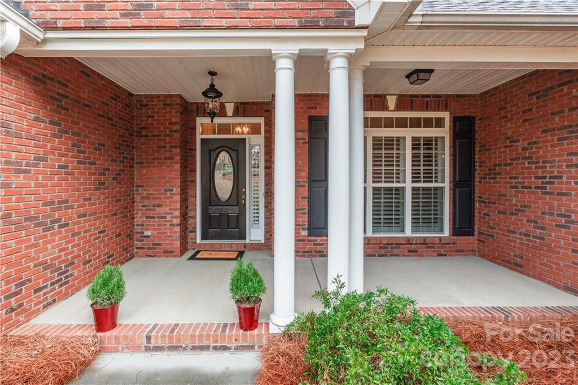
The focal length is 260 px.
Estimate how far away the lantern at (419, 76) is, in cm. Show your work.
Endpoints: (405, 76), (431, 76)
True span ~ 37.0 cm
Apparent span = 431 - 405 = 26 px
Depth = focal length * true span / apparent span = 260 * 37.0 / 26 = 370.0 cm
